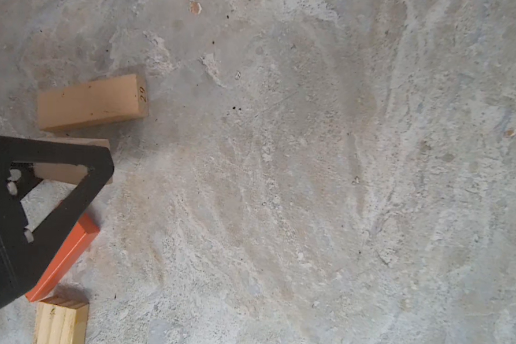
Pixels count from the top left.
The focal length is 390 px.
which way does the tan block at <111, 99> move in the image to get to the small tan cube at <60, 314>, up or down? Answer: Down.
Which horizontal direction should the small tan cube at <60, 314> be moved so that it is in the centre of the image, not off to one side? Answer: Right.
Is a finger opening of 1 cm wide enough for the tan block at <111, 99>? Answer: No.
